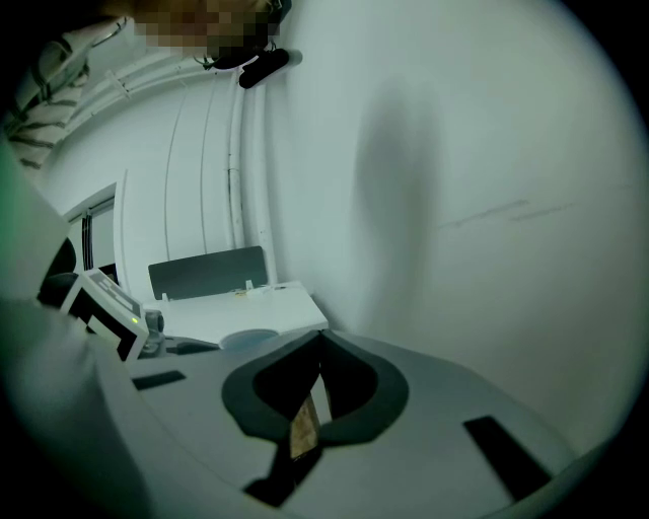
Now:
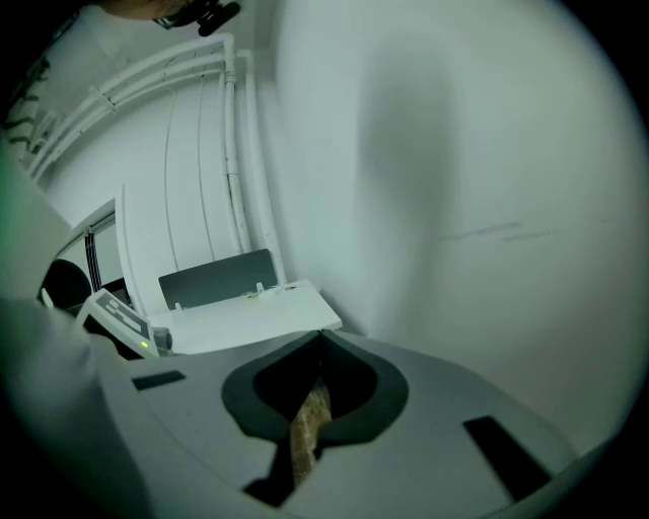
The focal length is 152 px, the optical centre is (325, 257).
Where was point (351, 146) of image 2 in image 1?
[348, 141]
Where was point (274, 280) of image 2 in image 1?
[264, 278]
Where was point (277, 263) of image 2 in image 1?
[269, 261]
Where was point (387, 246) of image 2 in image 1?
[380, 242]
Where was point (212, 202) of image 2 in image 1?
[210, 195]
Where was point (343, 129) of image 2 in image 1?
[342, 125]
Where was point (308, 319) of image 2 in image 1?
[292, 318]
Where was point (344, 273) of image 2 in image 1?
[335, 274]
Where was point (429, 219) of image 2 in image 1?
[423, 207]
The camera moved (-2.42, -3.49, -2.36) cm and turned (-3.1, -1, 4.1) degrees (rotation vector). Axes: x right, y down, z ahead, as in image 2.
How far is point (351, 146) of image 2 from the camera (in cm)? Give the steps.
Same point in image 1: (348, 141)
Lens distortion: too large to triangulate
Depth by eye ≈ 36.2 cm
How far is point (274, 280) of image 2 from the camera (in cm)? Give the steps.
Same point in image 1: (264, 278)
Lens distortion: small
Corrected for the turn = (264, 278) rotated by (3.1, 1, -4.1) degrees = (269, 274)
Disparity in y = 274 - 280 = -6 px, too small to triangulate
Depth by eye ≈ 92.7 cm
